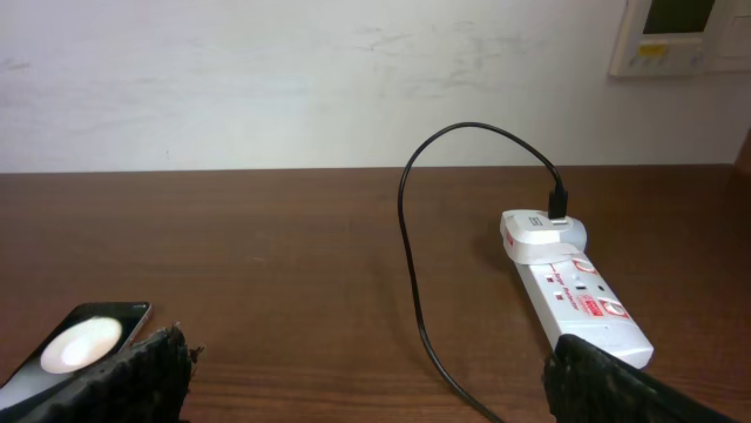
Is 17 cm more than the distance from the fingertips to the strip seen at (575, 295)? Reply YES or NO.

NO

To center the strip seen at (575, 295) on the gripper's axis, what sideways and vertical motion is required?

right: 17.1 cm / down: 12.7 cm

